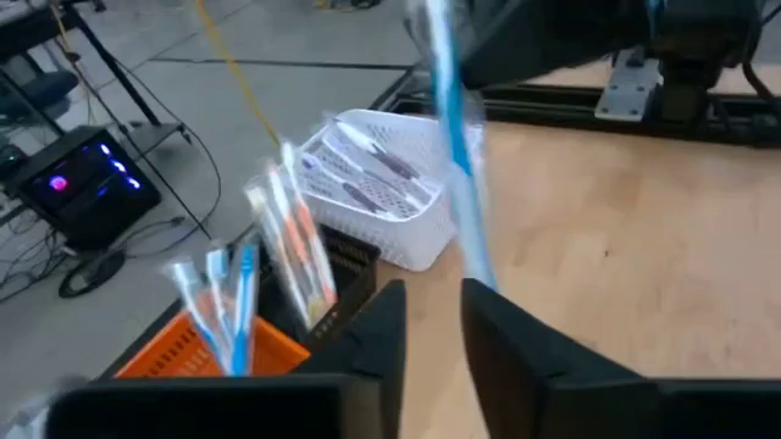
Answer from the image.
In the image from the wrist camera, what shift lines the gripper up on the orange bin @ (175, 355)?
=> left by 20.8 cm, then down by 17.7 cm
sideways offset the toothbrush @ (288, 156) vs gripper
=> left by 11.8 cm
tcp to the toothbrush @ (288, 156) along the approach axis, how far
=> 30.2 cm
What forward distance along the approach axis separates the fingertips from the orange bin?
=> 19.5 cm
